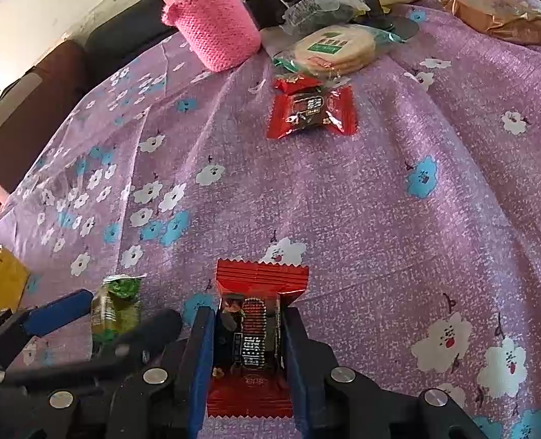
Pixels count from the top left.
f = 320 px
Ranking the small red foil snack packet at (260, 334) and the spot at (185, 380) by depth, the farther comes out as the small red foil snack packet at (260, 334).
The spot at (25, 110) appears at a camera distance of one thousand one hundred millimetres.
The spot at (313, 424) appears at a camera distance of sixty-five millimetres.
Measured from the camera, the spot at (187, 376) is seventy-seven millimetres away.
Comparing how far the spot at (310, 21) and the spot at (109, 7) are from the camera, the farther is the spot at (109, 7).
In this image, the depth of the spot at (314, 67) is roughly two hundred thirty-four millimetres.
